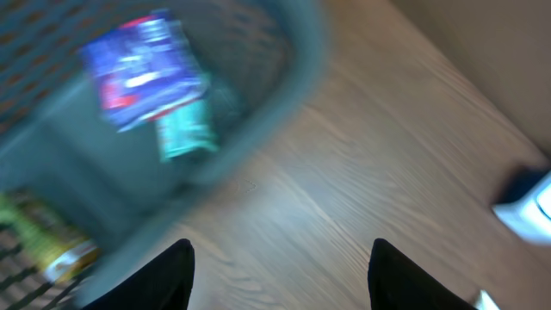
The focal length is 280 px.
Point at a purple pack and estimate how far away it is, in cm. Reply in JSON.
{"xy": [140, 64], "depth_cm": 35.2}
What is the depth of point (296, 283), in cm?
45.8
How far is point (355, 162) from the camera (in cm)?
48.9
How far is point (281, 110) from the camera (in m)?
0.19
